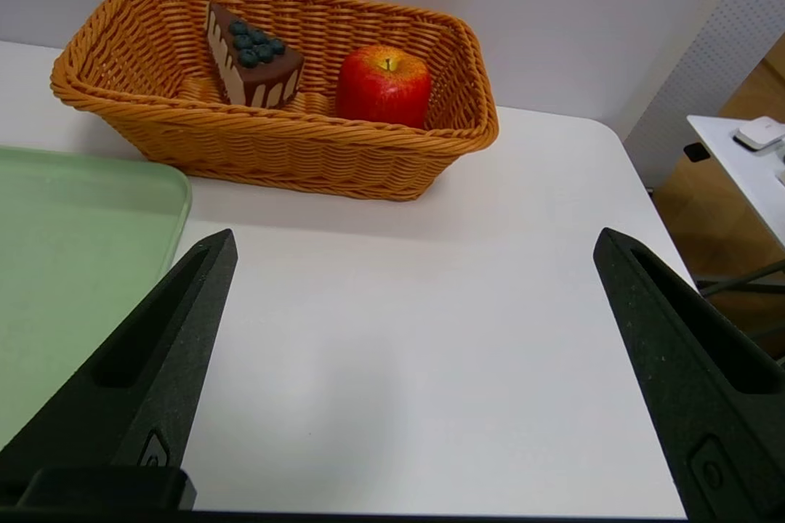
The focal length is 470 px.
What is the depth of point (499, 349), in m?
0.32
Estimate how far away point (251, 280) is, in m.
0.32
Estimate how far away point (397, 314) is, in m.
0.32
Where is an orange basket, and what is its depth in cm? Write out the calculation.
Position in the image: (281, 145)
Endpoints: (54, 63), (497, 115)
Size in the image = sqrt((497 - 54)^2 + (115 - 63)^2) = 446 px
Real size ≈ 29.5 cm
Depth = focal length * real size / size in the image = 470 * 29.5 / 446 = 31.1 cm
